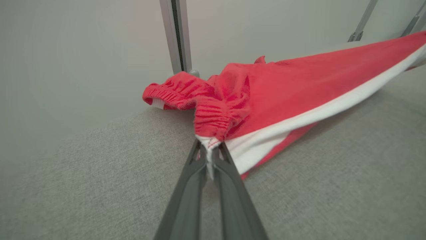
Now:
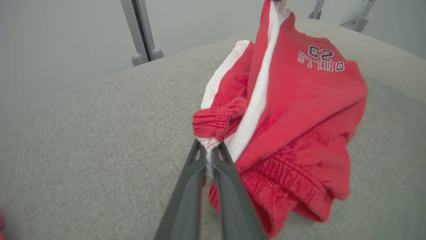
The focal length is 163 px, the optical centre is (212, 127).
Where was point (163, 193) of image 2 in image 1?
out of view
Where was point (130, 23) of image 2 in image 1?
[170, 43]
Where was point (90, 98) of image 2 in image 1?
[137, 144]
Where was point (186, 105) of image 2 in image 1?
[278, 168]
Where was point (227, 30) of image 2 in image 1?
[266, 51]
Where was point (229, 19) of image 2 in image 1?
[269, 39]
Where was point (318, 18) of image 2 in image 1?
[359, 39]
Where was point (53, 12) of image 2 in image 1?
[92, 30]
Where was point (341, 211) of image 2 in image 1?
out of view
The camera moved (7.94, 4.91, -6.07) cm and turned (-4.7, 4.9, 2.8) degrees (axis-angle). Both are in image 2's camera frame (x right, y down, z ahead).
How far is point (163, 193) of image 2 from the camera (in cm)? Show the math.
In image 1: out of view, so can't triangulate
Depth: about 13.8 cm
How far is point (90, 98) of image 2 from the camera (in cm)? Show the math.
In image 1: (137, 144)
Lens distortion: small
Corrected for the turn = (137, 144) rotated by (4.7, -4.9, -2.8) degrees = (121, 135)
Shift in y = 135 - 98 = 37 px
Pixels from centre = 135 - 127 = 8 px
Depth = (focal length * move down - pixels from centre * move ahead) / shift = (163 * 4.91 - 8 * (-6.07)) / 37 = (800.33 - (-48.56)) / 37 = 848.89 / 37 = 22.9 cm
